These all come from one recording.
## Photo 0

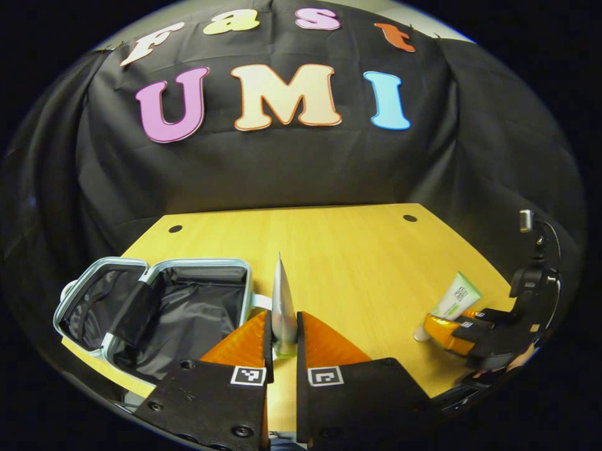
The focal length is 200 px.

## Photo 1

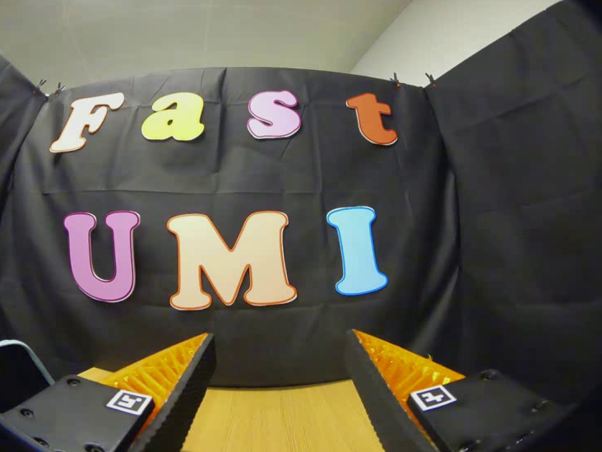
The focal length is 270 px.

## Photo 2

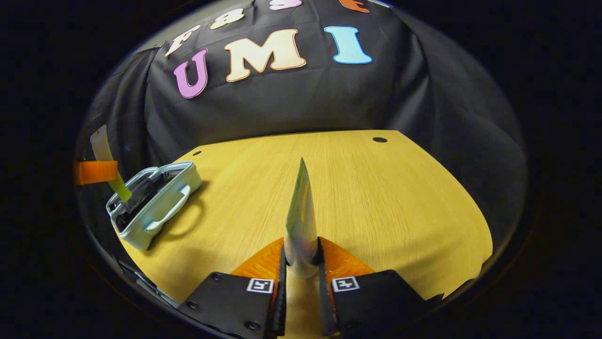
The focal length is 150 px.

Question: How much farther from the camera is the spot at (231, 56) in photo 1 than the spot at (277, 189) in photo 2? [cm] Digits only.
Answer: 160

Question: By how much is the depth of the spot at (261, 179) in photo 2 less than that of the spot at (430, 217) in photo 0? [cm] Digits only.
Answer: 32

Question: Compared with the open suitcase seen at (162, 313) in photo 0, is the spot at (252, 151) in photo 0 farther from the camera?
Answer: Yes.

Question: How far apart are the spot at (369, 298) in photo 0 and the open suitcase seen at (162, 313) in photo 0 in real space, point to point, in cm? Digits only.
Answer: 41

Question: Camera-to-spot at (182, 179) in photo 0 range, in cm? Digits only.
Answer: 62

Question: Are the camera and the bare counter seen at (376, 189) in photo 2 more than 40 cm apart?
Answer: No.

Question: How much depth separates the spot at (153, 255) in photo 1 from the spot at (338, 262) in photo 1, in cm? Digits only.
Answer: 13

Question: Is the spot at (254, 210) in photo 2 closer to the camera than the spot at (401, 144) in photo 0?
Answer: Yes.

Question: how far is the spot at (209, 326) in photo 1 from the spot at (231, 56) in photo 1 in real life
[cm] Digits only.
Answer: 249

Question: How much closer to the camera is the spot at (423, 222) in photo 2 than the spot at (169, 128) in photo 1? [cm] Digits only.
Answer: 59

